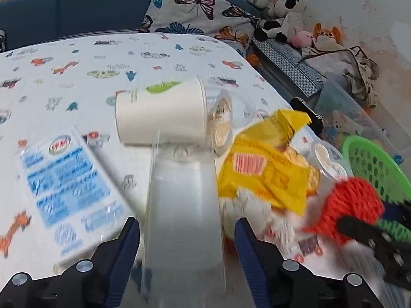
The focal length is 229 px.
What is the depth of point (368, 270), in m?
0.181
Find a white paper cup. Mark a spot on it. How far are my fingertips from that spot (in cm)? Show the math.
Where the fingertips would meet: at (184, 225), depth ≈ 13.1 cm
White paper cup: at (162, 115), depth ≈ 20.0 cm
Forward = object depth − fingertip depth = 20.0 − 13.1 = 6.9 cm
Right of the fingertips ≈ -2.0 cm
Down from the fingertips ≈ -8.0 cm
Straight-line distance = √(forward² + right² + down²) = √(6.9² + (-2.0)² + (-8.0)²) = 10.8 cm
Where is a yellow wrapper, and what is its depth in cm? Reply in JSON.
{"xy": [263, 169], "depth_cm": 19.9}
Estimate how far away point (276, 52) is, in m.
1.045
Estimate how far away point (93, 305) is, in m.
0.062
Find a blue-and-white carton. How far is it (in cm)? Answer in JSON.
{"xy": [67, 180], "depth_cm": 15.0}
